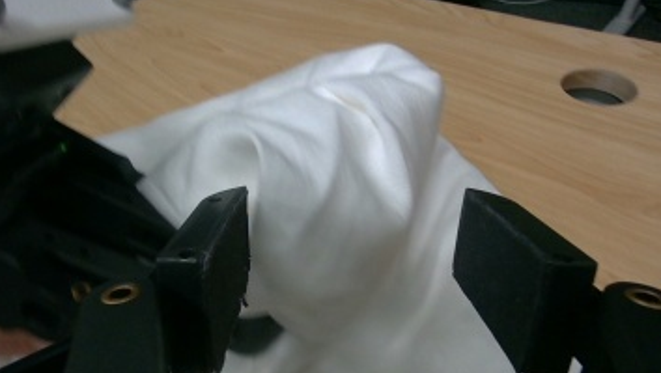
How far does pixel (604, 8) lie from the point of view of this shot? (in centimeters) 173.6 centimeters
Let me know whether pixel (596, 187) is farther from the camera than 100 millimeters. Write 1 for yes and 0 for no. 1
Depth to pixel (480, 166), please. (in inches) 10.5 inches
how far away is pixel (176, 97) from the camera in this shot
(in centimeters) 36.2 centimeters
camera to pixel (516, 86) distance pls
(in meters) 0.326 meters
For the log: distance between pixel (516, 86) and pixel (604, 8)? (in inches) 72.2 inches
